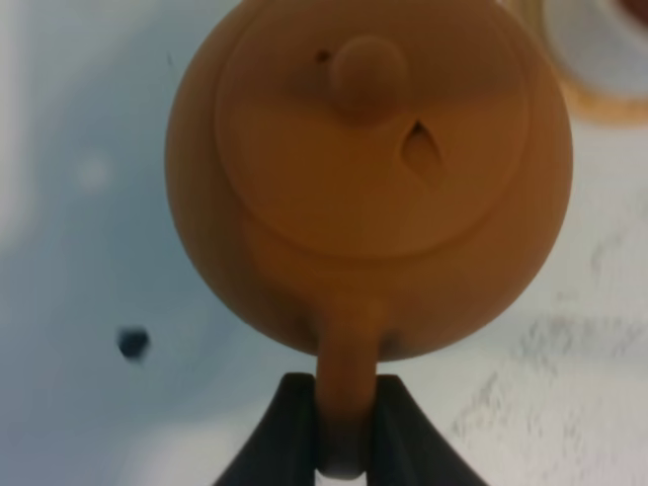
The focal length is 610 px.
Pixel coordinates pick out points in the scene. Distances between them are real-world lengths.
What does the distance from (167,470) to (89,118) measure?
0.380 ft

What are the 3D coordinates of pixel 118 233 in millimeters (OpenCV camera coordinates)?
(-68, -4, 199)

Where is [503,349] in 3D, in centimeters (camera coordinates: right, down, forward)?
(5.6, 3.3, 19.9)

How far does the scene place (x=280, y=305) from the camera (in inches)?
4.28

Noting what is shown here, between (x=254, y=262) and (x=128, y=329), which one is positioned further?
(x=128, y=329)

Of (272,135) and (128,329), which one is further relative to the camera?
(128,329)

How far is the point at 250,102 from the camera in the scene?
107 millimetres

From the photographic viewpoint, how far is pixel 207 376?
19.9 cm

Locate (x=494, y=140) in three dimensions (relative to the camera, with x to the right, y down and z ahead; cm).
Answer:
(2.8, -1.8, 10.4)

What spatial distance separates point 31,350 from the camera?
0.200 m

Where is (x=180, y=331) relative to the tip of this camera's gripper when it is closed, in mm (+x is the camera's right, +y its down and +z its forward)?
(-52, -3, 76)

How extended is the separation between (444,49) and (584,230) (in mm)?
116

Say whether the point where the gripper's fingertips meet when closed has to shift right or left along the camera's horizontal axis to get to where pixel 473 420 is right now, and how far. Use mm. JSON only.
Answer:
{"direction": "right", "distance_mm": 43}

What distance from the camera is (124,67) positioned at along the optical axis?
199mm

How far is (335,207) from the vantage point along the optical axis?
0.337 ft

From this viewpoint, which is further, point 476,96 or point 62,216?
point 62,216

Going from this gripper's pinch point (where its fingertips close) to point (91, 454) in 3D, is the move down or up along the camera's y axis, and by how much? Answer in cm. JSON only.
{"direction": "down", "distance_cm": 3.7}

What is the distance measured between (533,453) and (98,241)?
155mm

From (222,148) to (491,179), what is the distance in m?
0.046

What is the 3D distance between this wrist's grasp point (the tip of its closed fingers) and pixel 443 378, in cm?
8.3

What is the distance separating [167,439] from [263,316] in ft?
0.353

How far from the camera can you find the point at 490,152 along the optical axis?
0.104 meters

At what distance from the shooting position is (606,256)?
198 mm

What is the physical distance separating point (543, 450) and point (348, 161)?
0.140 m

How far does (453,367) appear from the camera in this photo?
0.652 ft
